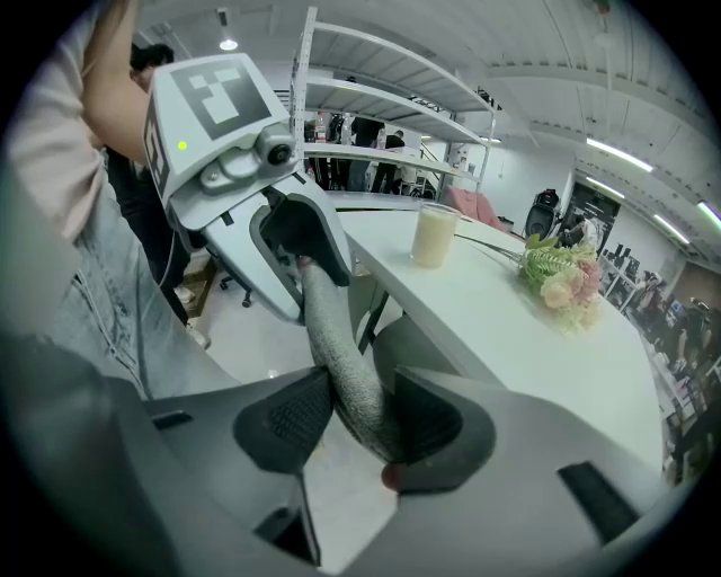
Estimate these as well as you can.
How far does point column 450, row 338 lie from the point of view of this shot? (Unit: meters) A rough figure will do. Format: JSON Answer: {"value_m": 0.14}
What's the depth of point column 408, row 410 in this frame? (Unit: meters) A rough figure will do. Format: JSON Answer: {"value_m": 0.07}
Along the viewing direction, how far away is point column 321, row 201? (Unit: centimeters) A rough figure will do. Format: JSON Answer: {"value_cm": 15}
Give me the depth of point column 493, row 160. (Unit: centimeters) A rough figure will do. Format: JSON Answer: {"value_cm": 359}
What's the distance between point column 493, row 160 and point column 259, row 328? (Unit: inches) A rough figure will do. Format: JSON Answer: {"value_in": 258}
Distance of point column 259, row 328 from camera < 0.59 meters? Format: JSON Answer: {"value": false}
